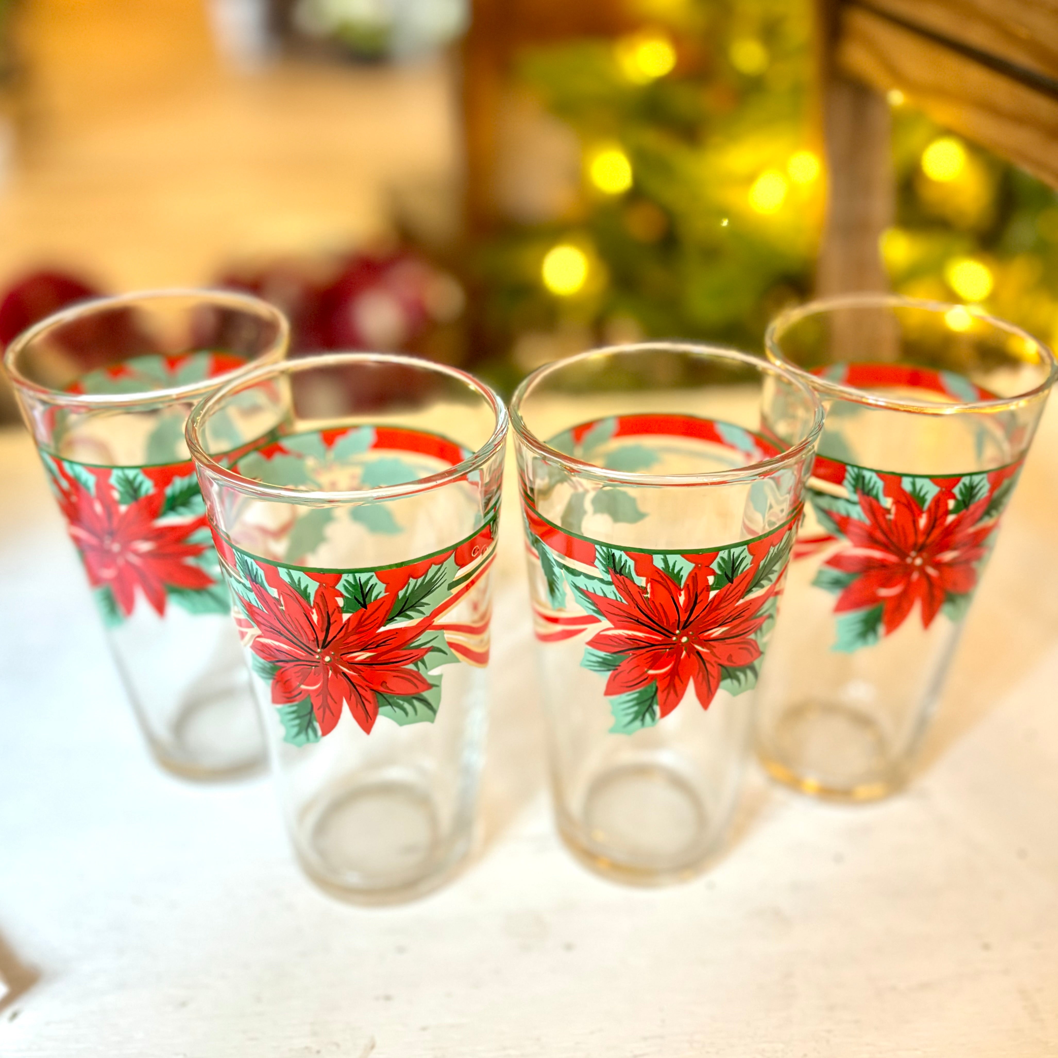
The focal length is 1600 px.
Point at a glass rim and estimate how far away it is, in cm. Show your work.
Location: (343, 494)
Edges: (184, 434), (505, 424)
Size in the image = √((505 - 184)² + (434 - 424)²) = 321 px
Real size ≈ 6.7 cm
Depth = focal length × real size / size in the image = 1600 × 6.7 / 321 = 33.4 cm
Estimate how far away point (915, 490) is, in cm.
36.3
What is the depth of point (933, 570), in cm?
37.8
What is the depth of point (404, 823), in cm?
39.7
